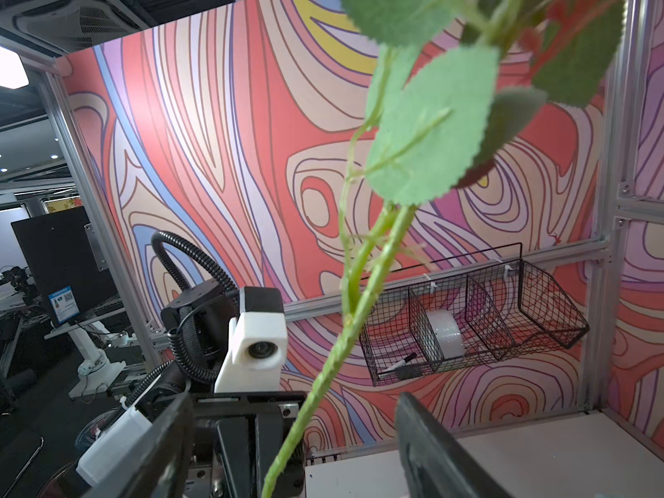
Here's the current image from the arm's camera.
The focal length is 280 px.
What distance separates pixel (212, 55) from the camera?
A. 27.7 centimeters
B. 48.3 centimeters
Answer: B
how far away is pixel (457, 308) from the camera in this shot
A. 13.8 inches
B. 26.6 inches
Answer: B
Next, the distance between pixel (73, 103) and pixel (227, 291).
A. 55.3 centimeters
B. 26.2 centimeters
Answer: A
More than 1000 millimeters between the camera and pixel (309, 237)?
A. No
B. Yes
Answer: A
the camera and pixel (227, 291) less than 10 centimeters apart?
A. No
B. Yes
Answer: A
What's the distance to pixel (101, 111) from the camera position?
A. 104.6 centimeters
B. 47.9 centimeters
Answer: B
